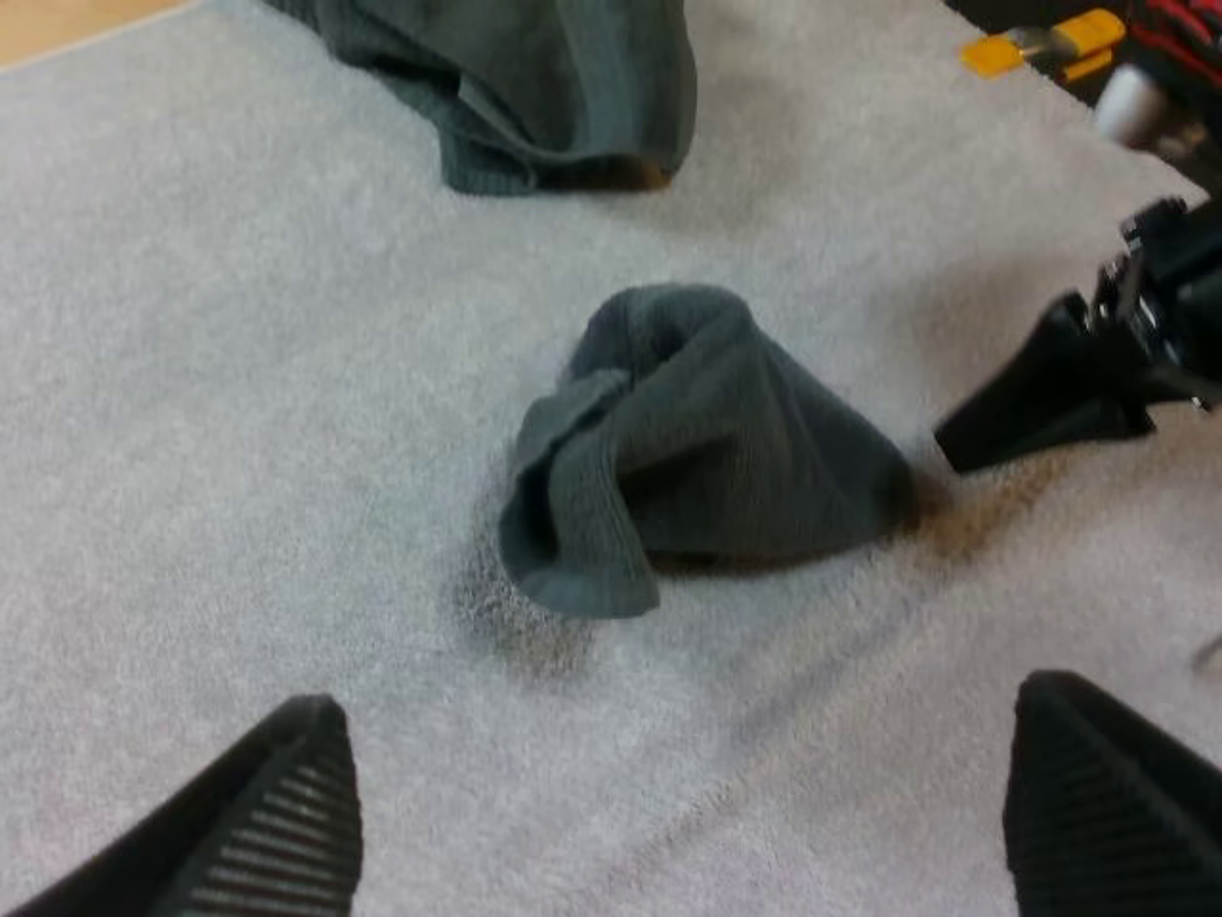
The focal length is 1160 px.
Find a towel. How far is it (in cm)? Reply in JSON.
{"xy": [684, 440], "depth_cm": 42.0}
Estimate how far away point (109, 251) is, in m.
0.529
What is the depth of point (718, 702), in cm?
44.7
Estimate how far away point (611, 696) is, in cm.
44.3
